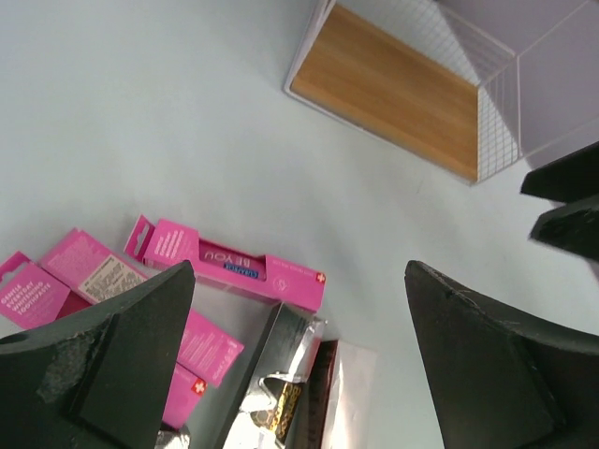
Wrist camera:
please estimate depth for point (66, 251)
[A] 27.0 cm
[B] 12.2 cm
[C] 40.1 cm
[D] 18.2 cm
[A] 27.0 cm
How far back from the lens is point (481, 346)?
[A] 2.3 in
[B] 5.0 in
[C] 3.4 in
[C] 3.4 in
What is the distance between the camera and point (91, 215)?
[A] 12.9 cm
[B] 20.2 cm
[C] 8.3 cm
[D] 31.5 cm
[D] 31.5 cm
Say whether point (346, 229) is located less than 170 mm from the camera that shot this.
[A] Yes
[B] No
[B] No
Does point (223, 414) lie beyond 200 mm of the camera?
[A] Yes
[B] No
[A] Yes
